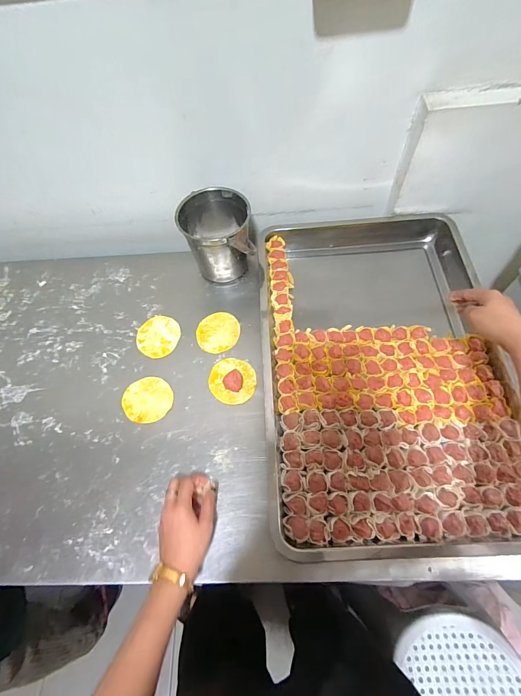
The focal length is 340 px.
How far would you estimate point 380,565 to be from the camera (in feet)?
1.523

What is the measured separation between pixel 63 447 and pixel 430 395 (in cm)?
59.6

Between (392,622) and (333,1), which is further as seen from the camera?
(392,622)

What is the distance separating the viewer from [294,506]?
47.5 centimetres

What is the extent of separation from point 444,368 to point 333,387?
183mm

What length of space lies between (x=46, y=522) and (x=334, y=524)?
42.4 cm

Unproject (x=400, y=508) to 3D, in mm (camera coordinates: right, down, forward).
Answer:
(189, 217, 462)

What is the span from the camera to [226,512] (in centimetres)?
50.4

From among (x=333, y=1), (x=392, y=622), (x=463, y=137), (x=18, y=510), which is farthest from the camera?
(x=392, y=622)

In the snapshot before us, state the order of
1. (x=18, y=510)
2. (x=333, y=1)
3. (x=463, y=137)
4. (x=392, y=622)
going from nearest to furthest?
1. (x=333, y=1)
2. (x=18, y=510)
3. (x=463, y=137)
4. (x=392, y=622)

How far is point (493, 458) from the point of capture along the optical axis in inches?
19.11

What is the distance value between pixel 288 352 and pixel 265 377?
6.4cm

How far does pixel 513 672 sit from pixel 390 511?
525mm

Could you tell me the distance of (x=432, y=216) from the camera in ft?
2.218

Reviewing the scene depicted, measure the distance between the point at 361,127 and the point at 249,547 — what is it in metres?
0.696

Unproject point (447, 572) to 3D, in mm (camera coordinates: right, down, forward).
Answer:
(251, 302, 459)

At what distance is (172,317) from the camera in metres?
0.668

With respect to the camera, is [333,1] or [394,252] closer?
[333,1]

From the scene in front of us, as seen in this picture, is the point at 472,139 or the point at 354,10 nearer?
the point at 354,10

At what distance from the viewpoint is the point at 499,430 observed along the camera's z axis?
0.499 meters

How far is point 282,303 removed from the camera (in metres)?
0.634

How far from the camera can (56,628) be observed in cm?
81.0

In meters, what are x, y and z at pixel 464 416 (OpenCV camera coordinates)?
(0.309, 0.104, 0.518)
